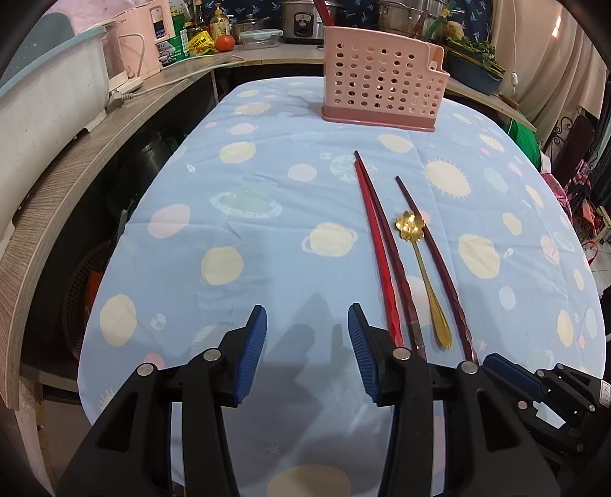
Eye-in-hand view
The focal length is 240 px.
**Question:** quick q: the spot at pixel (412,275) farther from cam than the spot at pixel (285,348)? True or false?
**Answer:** True

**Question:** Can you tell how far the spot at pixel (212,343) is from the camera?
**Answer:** 14.2 cm

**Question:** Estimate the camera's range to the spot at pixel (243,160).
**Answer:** 25.1 cm

